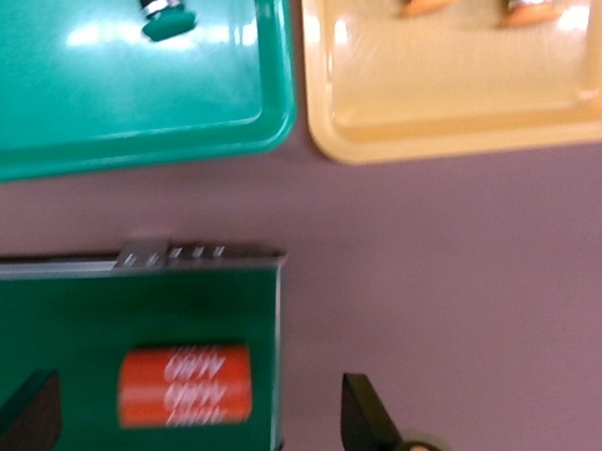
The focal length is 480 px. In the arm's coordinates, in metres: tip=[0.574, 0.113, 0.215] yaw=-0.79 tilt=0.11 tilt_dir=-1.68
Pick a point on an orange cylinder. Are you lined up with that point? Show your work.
Orange cylinder: pixel (183, 384)
Where the gripper would land: (200, 228)
Gap right in the image ≈ -0.014 m
Gap up in the image ≈ -0.084 m
Image right, in the arm's axes = (cos(yaw), sin(yaw)) = (cos(-0.79), sin(-0.79)) = (0.704, -0.710)
Image up, in the arm's axes = (-sin(yaw), cos(yaw)) = (0.710, 0.704)
Move = gap right × image right + gap up × image up = -0.014 × (0.704, -0.710) + (-0.084) × (0.710, 0.704) = (-0.069, -0.049) m
Target = tip + move = (0.574, 0.113) + (-0.069, -0.049) = (0.505, 0.064) m
Length of the move = √((-0.069)² + (-0.049)²) = 0.085 m
Lined up (within 0.02 m)? 0.085 ≥ 0.02, so no
